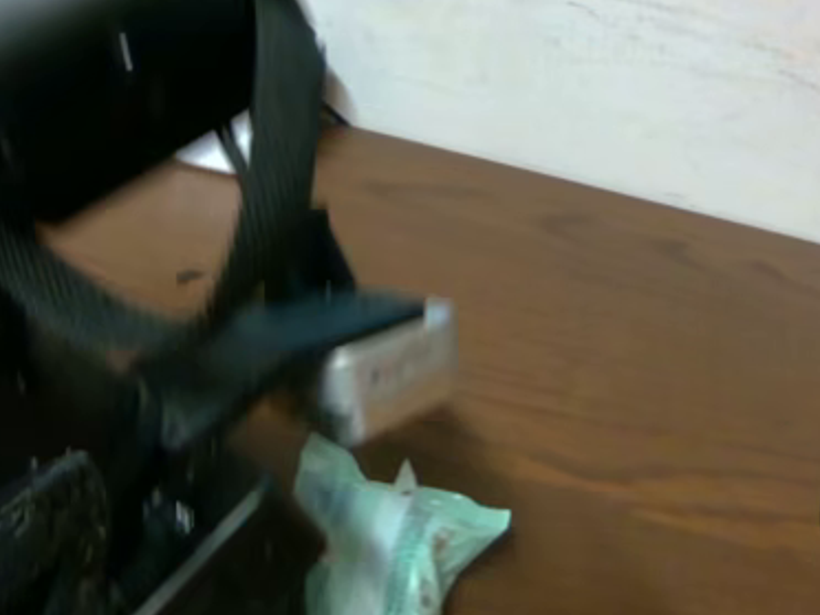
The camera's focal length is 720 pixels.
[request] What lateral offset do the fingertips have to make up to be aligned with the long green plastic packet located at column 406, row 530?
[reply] left by 1.6 cm
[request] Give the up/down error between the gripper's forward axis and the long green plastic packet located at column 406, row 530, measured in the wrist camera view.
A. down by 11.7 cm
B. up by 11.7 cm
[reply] A. down by 11.7 cm
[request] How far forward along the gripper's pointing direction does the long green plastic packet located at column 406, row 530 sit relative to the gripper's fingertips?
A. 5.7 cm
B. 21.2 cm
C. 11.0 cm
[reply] C. 11.0 cm
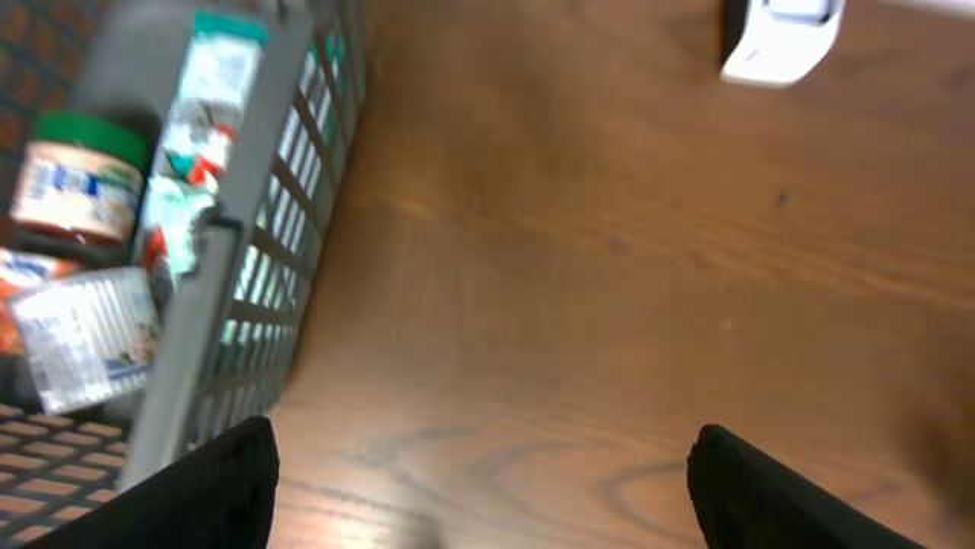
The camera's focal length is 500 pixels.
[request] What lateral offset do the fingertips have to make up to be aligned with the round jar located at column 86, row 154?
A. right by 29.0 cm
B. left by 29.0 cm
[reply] B. left by 29.0 cm
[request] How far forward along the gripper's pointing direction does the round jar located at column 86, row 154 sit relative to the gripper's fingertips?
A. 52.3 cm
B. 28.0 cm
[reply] B. 28.0 cm
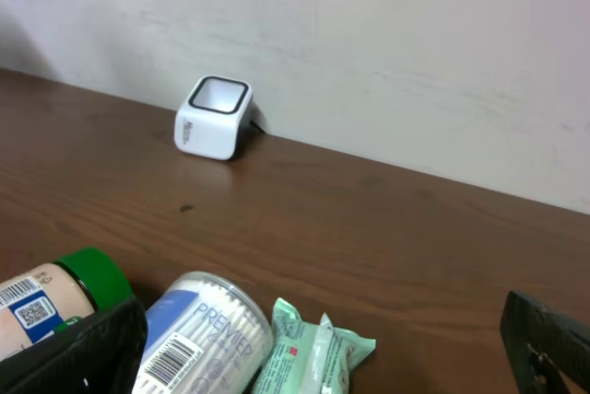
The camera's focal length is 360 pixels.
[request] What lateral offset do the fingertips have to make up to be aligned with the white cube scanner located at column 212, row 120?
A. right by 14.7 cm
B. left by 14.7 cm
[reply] B. left by 14.7 cm
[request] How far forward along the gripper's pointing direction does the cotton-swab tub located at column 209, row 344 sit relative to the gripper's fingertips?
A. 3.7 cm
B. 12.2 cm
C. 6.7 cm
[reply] C. 6.7 cm
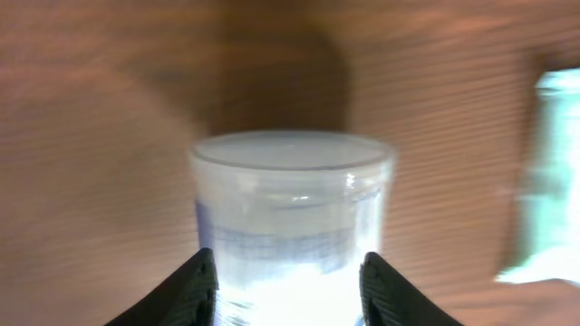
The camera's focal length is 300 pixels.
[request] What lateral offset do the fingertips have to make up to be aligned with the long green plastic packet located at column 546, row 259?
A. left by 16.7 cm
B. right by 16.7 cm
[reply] B. right by 16.7 cm
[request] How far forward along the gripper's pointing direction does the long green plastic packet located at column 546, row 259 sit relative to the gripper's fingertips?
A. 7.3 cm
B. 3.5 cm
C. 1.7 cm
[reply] A. 7.3 cm
